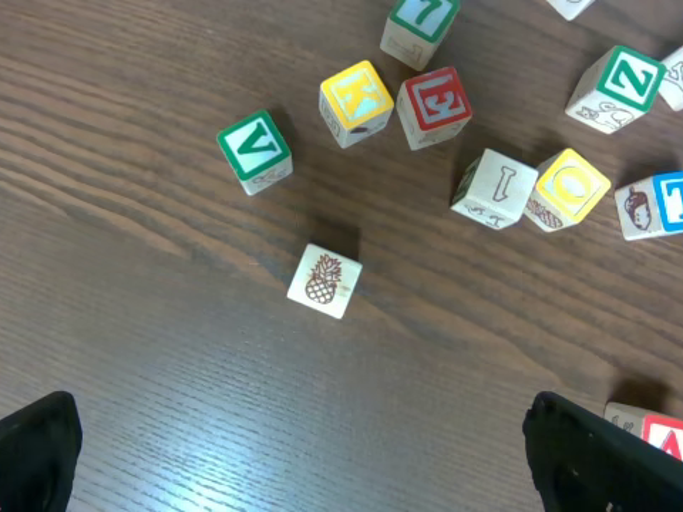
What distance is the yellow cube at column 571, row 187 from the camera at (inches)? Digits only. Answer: 9.3
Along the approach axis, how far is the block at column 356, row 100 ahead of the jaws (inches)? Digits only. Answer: 7.2
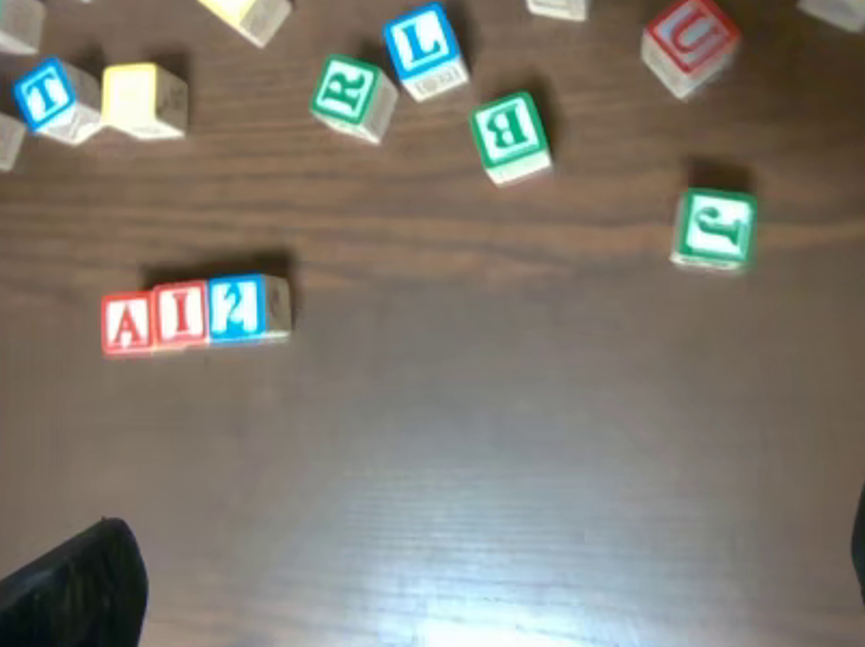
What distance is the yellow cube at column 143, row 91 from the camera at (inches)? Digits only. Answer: 14.0
